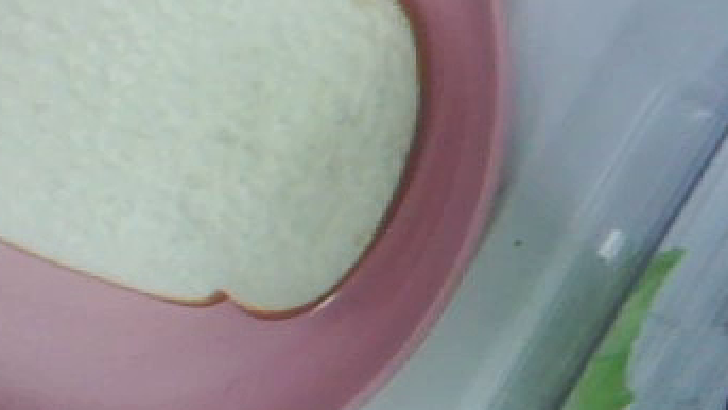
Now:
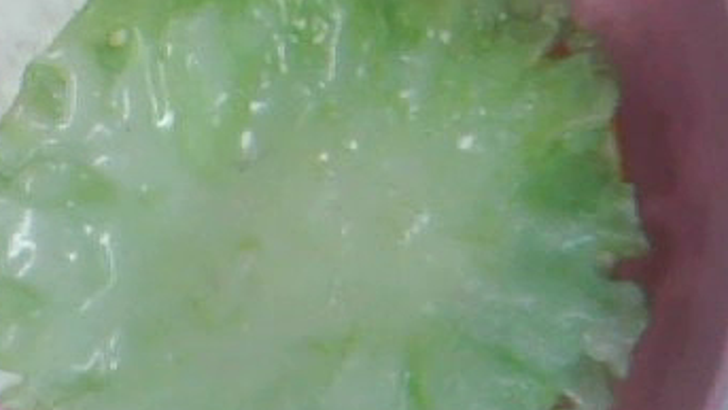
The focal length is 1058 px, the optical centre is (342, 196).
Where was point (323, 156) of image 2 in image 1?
[209, 44]
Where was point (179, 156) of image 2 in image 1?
[107, 42]
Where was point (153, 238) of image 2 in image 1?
[89, 101]
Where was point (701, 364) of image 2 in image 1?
[480, 192]
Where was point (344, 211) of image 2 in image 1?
[225, 83]
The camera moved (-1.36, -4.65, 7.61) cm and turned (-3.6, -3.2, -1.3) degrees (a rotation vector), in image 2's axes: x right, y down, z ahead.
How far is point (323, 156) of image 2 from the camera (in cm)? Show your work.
In image 1: (209, 44)
Lens distortion: small
With the camera's turn undone = (209, 44) rotated by (3.6, 3.2, 1.3) degrees = (272, -26)
Shift in y = -26 − 156 = -182 px
Pixels from centre = -26 − 196 = -222 px
Depth = (focal length × move down − pixels from centre × move ahead) / shift = (1058 × (-4.65) − (-222) × 7.61) / (-182) = (-4919.7 − (-1689.42)) / (-182) = -3230.28 / (-182) = 17.7 cm
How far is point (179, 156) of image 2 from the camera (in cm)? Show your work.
In image 1: (107, 42)
Lens distortion: small
With the camera's turn undone = (107, 42) rotated by (3.6, 3.2, 1.3) degrees = (170, -29)
Shift in y = -29 − 156 = -185 px
Pixels from centre = -29 − 196 = -225 px
Depth = (focal length × move down − pixels from centre × move ahead) / shift = (1058 × (-4.65) − (-225) × 7.61) / (-185) = (-4919.7 − (-1712.25)) / (-185) = -3207.45 / (-185) = 17.3 cm
